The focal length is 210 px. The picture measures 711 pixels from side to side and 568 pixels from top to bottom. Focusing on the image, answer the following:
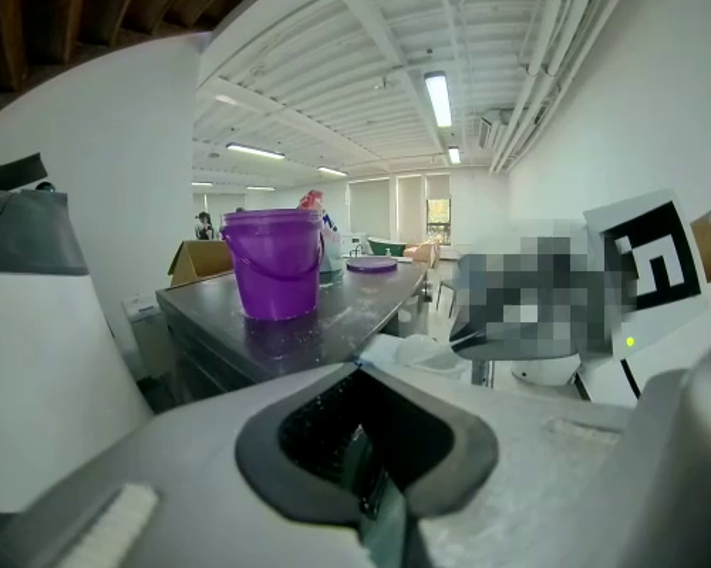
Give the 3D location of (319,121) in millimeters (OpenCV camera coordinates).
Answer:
(-564, -2492, 2729)

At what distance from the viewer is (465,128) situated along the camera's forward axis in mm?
2659

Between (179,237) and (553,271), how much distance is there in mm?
1637

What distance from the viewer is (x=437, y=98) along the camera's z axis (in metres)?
1.568

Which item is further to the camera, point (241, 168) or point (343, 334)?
point (241, 168)

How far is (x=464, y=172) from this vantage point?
3815mm

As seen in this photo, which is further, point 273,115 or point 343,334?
point 273,115

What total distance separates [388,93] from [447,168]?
2413mm

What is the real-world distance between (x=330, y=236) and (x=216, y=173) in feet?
15.747

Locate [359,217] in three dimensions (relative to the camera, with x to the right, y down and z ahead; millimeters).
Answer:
(78, -1418, 4455)

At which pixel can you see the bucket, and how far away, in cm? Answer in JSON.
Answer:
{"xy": [273, 264], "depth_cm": 28.9}

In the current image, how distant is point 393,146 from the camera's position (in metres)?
3.788

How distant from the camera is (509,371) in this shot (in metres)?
1.530

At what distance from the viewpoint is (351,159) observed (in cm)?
393.3

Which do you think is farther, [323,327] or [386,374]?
[323,327]

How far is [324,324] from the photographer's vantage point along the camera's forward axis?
0.998 feet

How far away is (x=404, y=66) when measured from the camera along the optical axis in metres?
1.295

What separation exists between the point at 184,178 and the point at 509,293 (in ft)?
5.497
